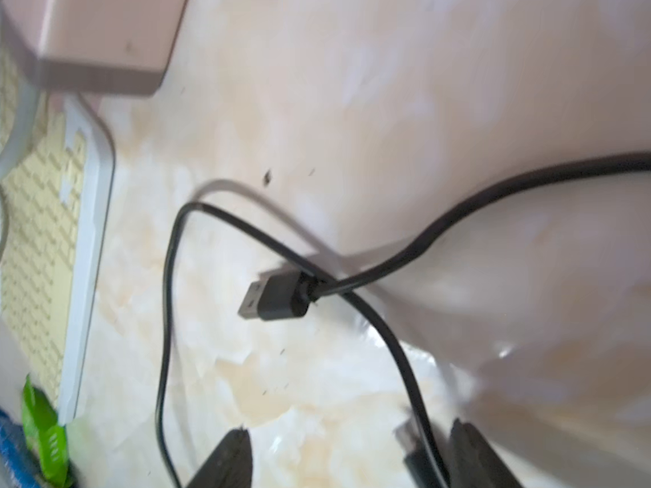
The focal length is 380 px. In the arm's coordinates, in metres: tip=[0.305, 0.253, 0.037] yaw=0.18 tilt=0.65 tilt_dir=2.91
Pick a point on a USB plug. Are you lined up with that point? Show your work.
USB plug: pixel (272, 293)
Where the gripper would land, going straight down: (395, 397)
Error right in the picture ≈ -0.037 m
Error up in the picture ≈ 0.026 m
Picture right, in the arm's axes = (cos(yaw), sin(yaw)) = (cos(0.18), sin(0.18)) = (0.984, 0.179)
Picture up, in the arm's axes = (-sin(yaw), cos(yaw)) = (-0.179, 0.984)
Move = error right * picture right + error up * picture up = -0.037 * (0.984, 0.179) + 0.026 * (-0.179, 0.984) = (-0.041, 0.019) m
New position = tip + move = (0.305, 0.253) + (-0.041, 0.019) = (0.264, 0.272) m
Distance to move = sqrt((-0.041)^2 + 0.019^2) = 0.045 m
Lined up (within 0.02 m)? 0.045 >= 0.02, so no
